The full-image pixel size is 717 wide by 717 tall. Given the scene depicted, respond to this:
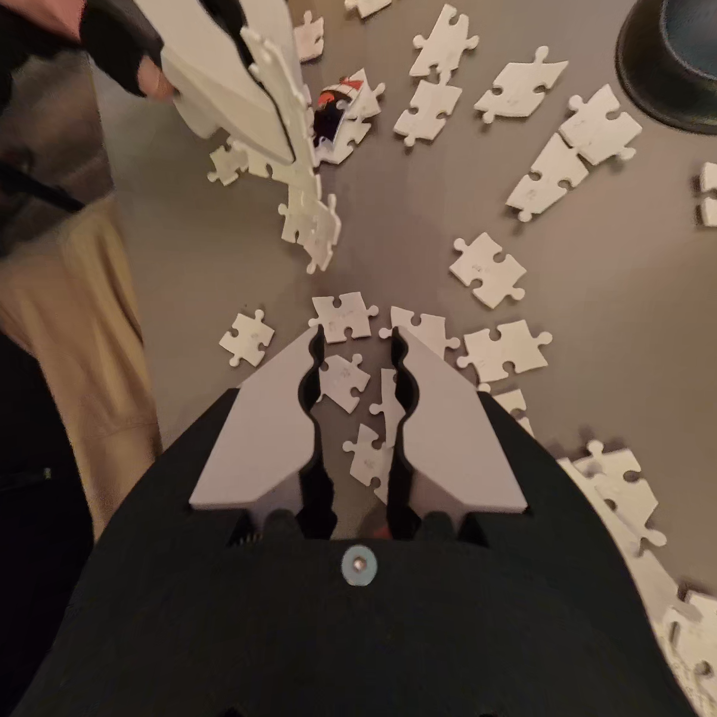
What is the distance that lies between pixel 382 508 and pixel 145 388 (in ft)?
0.64

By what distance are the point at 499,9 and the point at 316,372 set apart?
218mm

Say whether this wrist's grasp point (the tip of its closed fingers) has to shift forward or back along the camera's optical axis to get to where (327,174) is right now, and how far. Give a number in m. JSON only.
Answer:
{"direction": "forward", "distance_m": 0.029}

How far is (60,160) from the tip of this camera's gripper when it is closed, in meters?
2.04

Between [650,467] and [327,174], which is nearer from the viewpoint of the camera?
[650,467]

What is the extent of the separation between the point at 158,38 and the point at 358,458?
191mm

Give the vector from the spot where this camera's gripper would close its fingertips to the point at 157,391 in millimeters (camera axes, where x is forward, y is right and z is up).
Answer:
(51, -136, -37)

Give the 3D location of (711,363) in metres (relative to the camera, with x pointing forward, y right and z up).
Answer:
(0.123, 0.144, -0.002)

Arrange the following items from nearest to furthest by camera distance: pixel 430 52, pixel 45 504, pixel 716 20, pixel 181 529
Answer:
1. pixel 181 529
2. pixel 716 20
3. pixel 430 52
4. pixel 45 504

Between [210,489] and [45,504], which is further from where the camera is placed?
[45,504]

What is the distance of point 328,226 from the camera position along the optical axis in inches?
5.41

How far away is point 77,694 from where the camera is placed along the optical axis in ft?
0.12

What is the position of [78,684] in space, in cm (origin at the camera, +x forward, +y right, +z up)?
(3.8, -3.6, -4.2)

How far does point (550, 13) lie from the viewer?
0.499 ft

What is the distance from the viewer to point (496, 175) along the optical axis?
6.05 inches

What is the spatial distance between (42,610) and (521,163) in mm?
373

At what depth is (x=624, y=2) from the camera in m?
0.14

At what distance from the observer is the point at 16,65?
0.17m

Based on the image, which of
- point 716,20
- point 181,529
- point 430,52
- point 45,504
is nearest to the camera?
point 181,529

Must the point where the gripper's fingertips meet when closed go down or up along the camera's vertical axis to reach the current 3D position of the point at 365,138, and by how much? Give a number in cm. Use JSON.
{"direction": "up", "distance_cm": 11.4}

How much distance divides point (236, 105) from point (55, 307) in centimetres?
22.8

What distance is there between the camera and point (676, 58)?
125 millimetres

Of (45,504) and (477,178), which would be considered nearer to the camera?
(477,178)

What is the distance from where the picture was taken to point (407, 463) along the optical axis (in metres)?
0.07

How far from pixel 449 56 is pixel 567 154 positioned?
86 mm

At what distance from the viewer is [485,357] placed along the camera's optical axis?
14.6cm

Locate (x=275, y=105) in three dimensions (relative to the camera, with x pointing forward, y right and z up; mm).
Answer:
(131, -36, 110)
